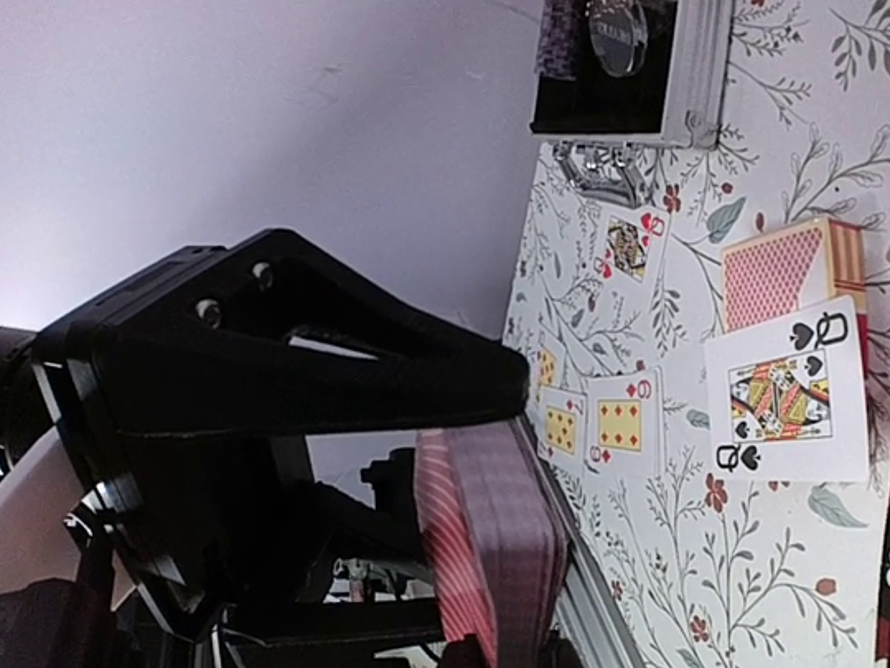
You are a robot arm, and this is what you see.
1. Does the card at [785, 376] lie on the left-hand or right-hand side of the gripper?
Right!
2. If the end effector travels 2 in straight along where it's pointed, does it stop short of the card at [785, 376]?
Yep.
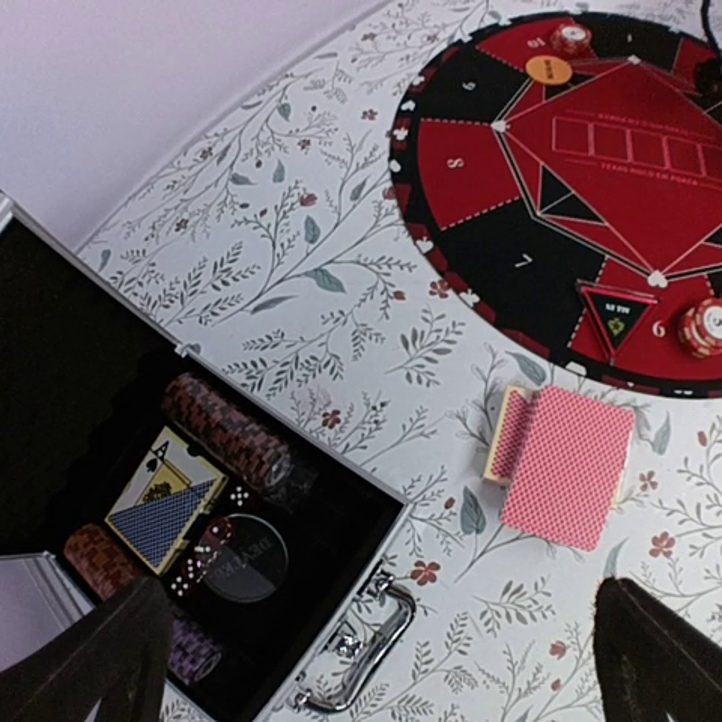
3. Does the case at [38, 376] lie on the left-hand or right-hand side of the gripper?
Left!
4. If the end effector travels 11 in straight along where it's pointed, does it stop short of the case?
Nope.
